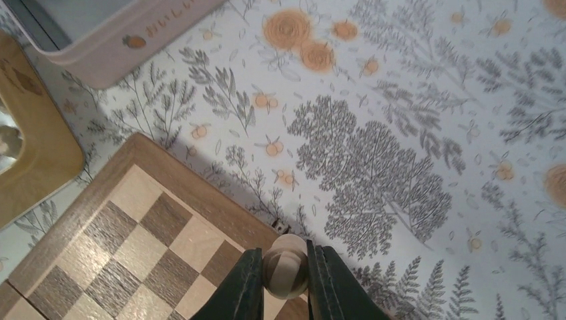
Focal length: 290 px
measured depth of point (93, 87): 26.6 cm
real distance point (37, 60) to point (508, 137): 44.6 cm
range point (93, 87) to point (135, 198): 12.6 cm
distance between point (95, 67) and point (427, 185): 29.9 cm
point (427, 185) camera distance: 23.8 cm
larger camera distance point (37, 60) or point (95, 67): point (37, 60)
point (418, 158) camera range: 24.4 cm
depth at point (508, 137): 24.4 cm
